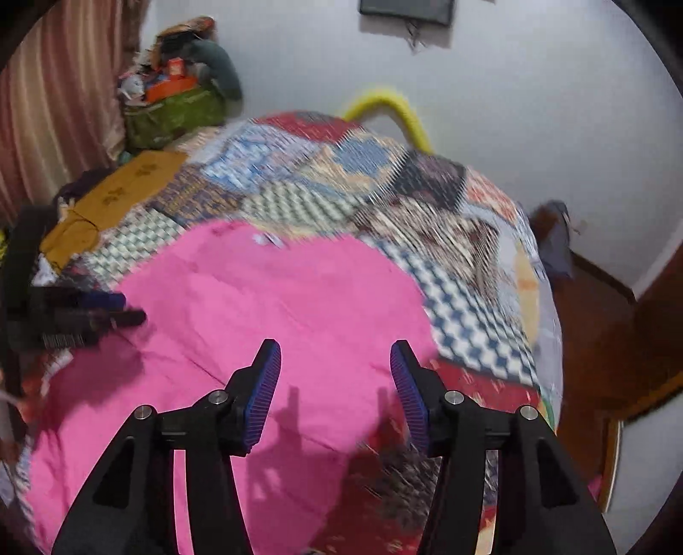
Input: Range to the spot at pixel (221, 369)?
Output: The depth is 0.189 metres.
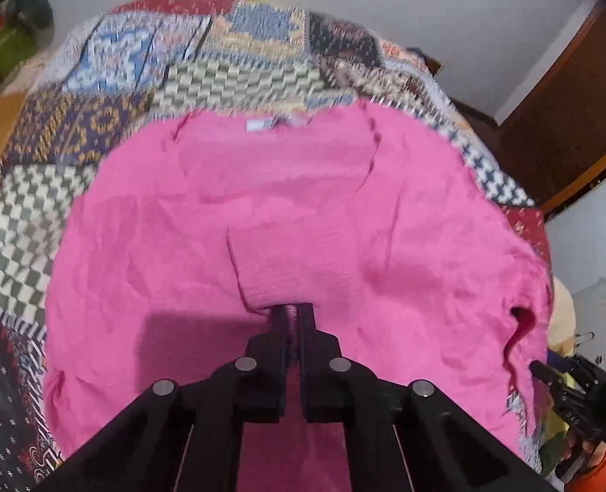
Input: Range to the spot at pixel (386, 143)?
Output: The depth is 0.191 metres.
